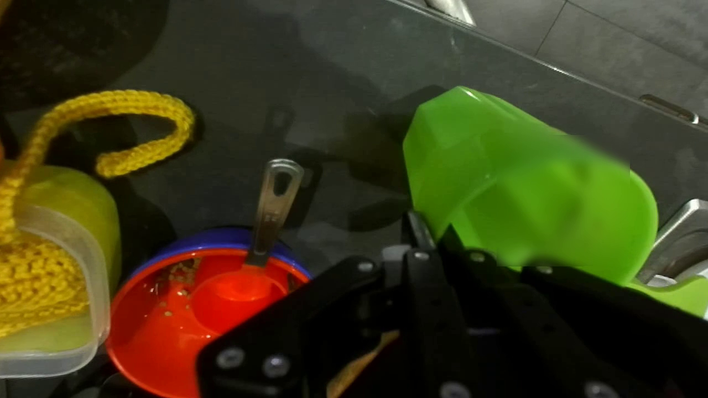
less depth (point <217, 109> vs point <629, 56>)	point <217, 109>
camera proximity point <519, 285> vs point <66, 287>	point <519, 285>
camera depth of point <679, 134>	30.3 cm
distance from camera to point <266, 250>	23.4 cm
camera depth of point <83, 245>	20.0 cm
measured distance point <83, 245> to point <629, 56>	147.9 cm
